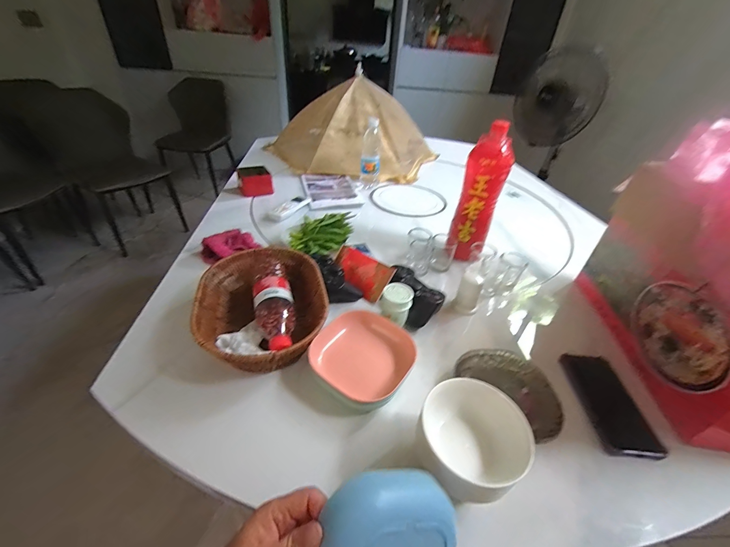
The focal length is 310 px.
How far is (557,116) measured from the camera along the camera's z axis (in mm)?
1890

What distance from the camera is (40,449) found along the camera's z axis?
50.41 inches

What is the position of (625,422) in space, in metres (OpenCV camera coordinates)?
(0.430, 0.246, 0.514)

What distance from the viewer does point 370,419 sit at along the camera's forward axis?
0.425 m

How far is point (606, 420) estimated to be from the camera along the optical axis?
0.526m

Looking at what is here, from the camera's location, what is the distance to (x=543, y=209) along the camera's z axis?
109.7 cm

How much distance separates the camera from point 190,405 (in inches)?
17.24

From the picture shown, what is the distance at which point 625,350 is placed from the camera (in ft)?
1.799

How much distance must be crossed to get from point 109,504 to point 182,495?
26.6cm

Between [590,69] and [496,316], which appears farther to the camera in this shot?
[590,69]

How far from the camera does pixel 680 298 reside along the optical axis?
1.503 feet

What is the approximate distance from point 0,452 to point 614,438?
2.041 meters

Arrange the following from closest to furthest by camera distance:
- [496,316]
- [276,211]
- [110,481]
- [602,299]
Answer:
1. [602,299]
2. [496,316]
3. [276,211]
4. [110,481]

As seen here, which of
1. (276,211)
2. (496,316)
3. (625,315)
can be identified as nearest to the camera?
(625,315)

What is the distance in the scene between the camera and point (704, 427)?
40.4 centimetres

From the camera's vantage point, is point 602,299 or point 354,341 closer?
point 354,341

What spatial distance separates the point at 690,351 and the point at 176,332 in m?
0.769

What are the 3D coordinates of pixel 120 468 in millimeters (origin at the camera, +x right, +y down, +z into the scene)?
(-938, 748, 1191)

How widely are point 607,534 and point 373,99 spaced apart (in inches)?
52.77

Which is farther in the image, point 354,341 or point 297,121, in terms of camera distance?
point 297,121

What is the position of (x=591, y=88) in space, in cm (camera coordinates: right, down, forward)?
(126.2, -102.8, 173.1)

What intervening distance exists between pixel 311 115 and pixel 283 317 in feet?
4.044

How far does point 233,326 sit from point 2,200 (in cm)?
218.0
